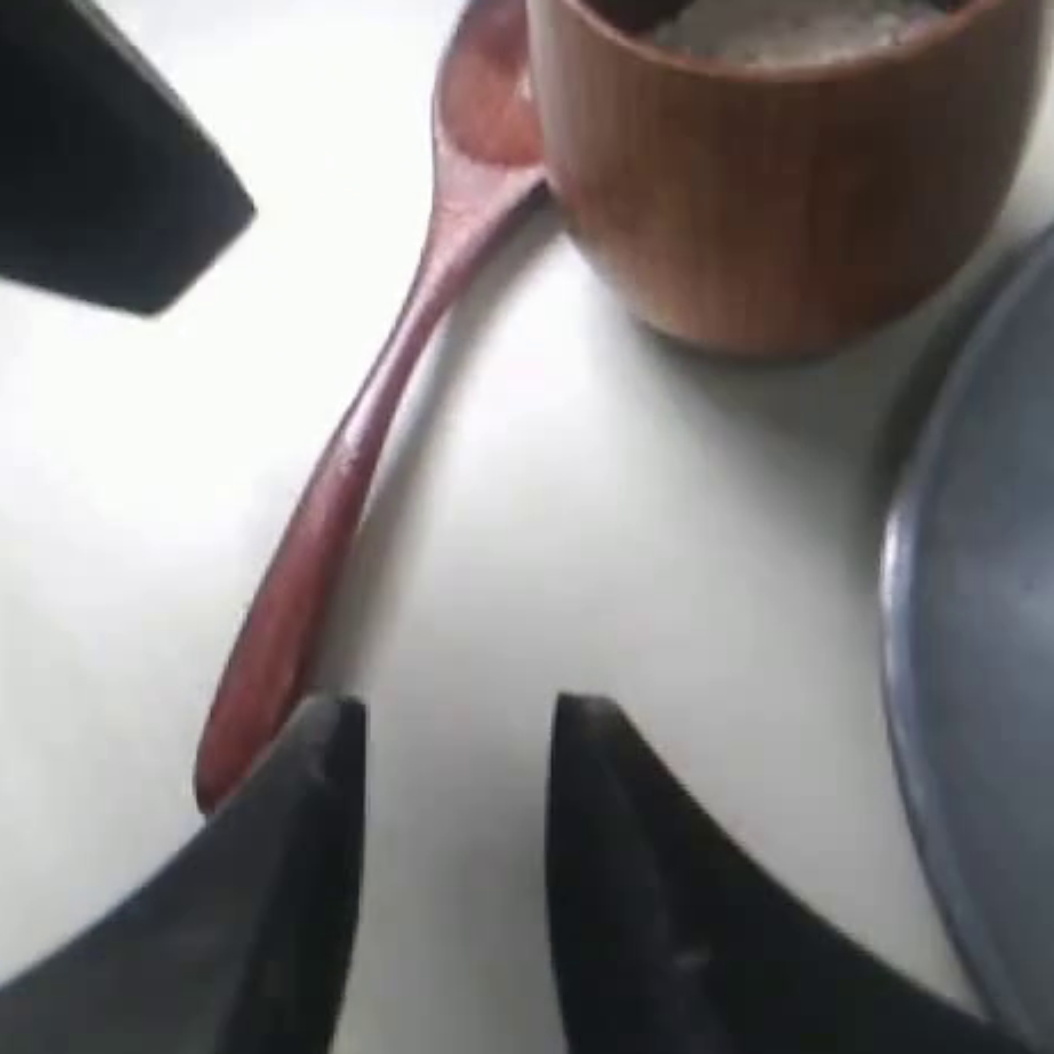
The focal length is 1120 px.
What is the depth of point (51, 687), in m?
0.206
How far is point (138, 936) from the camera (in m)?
0.072
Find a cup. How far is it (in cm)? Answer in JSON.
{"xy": [769, 211], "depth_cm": 15.0}
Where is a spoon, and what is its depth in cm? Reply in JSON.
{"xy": [483, 120], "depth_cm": 22.6}
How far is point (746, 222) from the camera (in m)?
0.152
